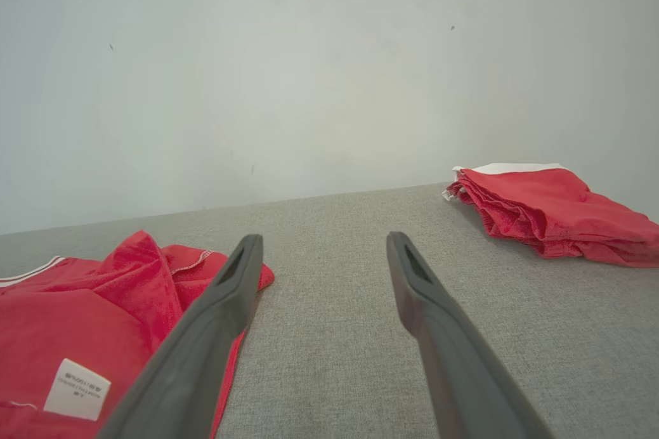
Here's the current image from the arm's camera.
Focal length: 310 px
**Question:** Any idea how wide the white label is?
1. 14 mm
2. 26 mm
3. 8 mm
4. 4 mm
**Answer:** 2

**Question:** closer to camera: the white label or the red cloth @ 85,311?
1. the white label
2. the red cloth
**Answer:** 1

